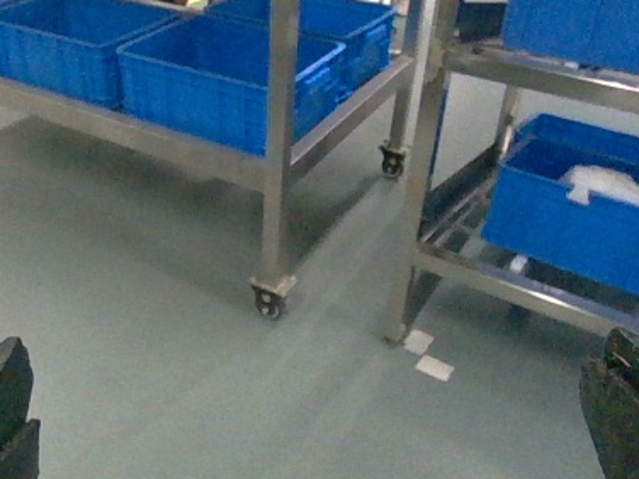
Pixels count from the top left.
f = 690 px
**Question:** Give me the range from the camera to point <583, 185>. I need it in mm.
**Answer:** 1305 millimetres

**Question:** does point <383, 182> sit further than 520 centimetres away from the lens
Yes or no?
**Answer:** No

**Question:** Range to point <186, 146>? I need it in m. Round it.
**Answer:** 1.46 metres

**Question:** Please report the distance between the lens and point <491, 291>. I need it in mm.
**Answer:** 1351 millimetres

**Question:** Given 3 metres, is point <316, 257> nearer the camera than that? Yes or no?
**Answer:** Yes

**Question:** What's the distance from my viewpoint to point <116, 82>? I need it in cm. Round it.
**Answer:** 155 centimetres

